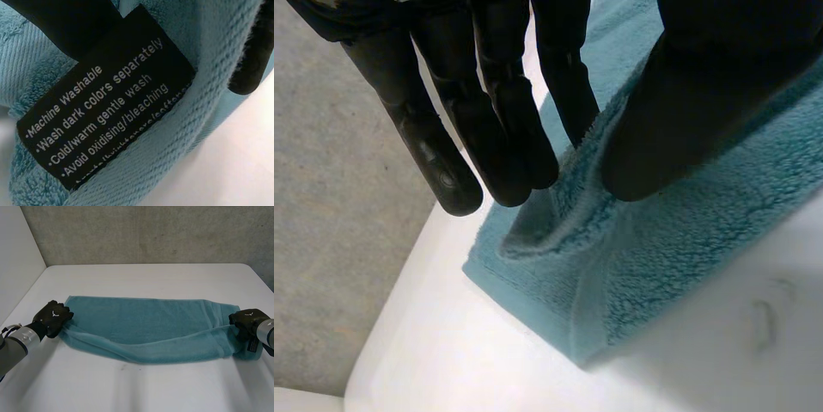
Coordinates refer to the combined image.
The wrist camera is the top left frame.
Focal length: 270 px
(1) What's the z-distance of the spot at (206, 185) from the camera?
Options: 15.6 centimeters | 10.4 centimeters
Solution: 15.6 centimeters
(2) How far away does the spot at (243, 195) sit from the point where this was shot?
Options: 16.2 centimeters | 9.6 centimeters
Solution: 16.2 centimeters
(3) How far away does the spot at (229, 150) sit from the point where this was shot?
Options: 45.5 centimeters | 73.3 centimeters | 17.5 centimeters | 28.2 centimeters
Solution: 17.5 centimeters
(4) Roughly how much farther back than the spot at (186, 167) is the spot at (226, 125)?
Options: 2.8 centimeters | 5.4 centimeters | 1.4 centimeters | 10.4 centimeters
Solution: 2.8 centimeters
